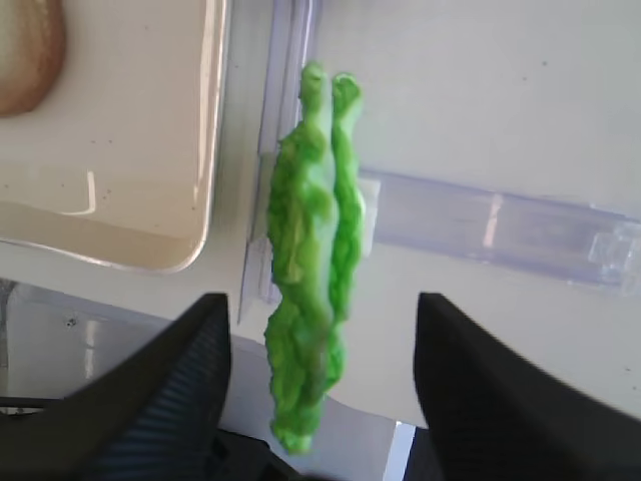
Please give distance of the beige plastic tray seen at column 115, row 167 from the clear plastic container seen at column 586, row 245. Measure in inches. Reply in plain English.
About 8.9 in.
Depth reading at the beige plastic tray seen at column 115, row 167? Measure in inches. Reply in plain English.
Depth: 9.7 in.
